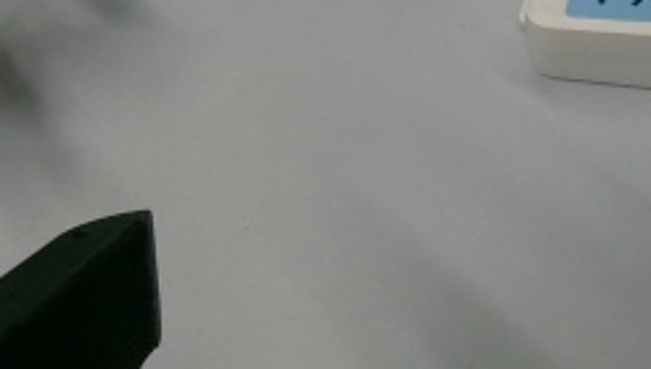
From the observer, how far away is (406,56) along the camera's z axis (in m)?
0.26

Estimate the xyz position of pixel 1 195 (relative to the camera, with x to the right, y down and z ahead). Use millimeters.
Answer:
(-159, 5, 307)

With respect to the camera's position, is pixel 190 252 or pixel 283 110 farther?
pixel 283 110

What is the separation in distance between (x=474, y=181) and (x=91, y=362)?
0.16m

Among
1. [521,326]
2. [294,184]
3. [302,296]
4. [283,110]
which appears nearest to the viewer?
[521,326]

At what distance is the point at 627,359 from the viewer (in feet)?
0.54

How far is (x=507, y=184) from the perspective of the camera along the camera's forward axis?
0.21 meters

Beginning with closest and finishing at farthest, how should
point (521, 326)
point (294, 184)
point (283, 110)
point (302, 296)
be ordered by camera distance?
point (521, 326) < point (302, 296) < point (294, 184) < point (283, 110)

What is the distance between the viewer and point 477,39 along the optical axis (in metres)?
0.25

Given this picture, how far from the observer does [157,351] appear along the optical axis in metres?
0.23

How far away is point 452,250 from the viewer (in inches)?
7.95

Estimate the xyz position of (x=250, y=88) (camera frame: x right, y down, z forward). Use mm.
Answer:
(-34, -45, 283)

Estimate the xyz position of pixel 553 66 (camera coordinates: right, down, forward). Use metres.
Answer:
(0.086, -0.044, 0.216)

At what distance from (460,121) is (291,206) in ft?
0.24

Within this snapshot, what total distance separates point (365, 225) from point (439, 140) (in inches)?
1.74

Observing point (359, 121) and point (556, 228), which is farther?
point (359, 121)

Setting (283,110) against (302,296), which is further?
(283,110)

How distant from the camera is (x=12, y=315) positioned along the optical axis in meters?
0.07

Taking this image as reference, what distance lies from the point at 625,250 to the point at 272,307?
0.399ft

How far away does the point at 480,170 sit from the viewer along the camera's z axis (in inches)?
8.42

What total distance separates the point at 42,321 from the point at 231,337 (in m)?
0.15

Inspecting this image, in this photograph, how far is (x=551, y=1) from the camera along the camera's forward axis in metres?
0.21

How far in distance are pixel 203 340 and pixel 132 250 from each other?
0.472 ft
